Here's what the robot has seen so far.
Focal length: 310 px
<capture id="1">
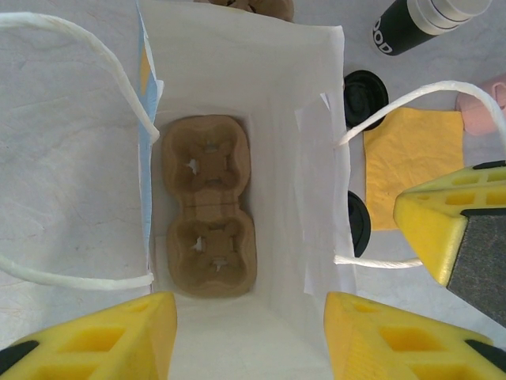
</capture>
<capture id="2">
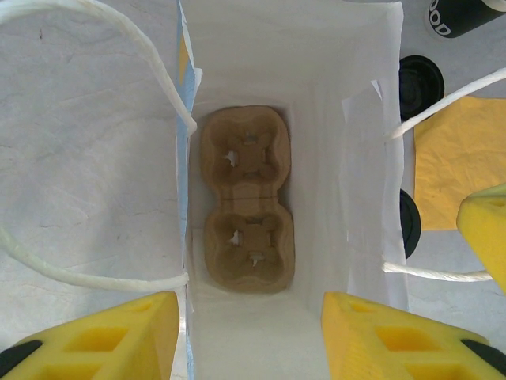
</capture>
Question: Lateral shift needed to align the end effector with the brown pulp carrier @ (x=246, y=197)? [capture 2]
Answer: 0.3 cm to the left.

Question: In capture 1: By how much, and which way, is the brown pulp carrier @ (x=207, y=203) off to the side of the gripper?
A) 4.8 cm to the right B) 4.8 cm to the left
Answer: B

